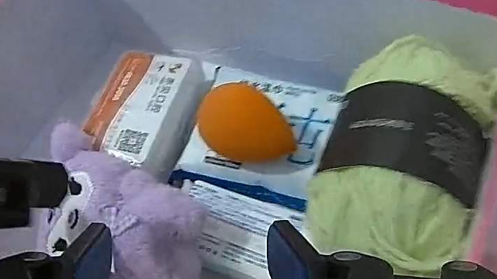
Suppose wrapping paper unrolled sideways across the frame reached the green yarn ball first and the orange sponge second. Which edge, right or left, did it start at? -> right
After the green yarn ball and the orange sponge trade places, the green yarn ball ends up on which side of where it started in the image, right or left? -> left
With a dark bar growing down from the image's top, would the green yarn ball stay uncovered longer than the orange sponge? -> yes
